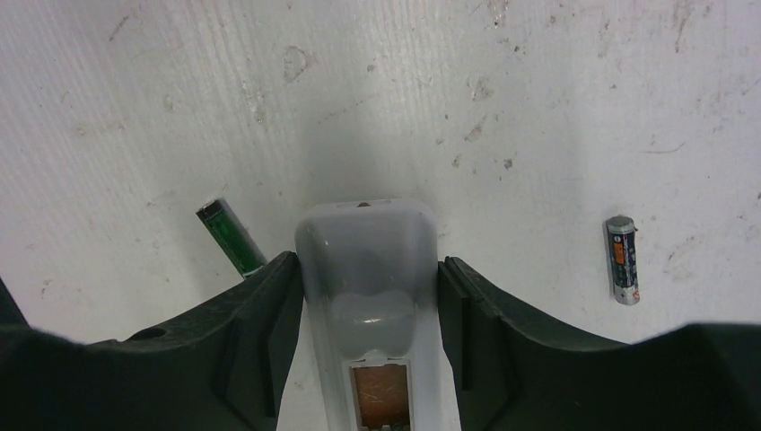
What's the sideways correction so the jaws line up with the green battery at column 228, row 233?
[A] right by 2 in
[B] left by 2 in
B
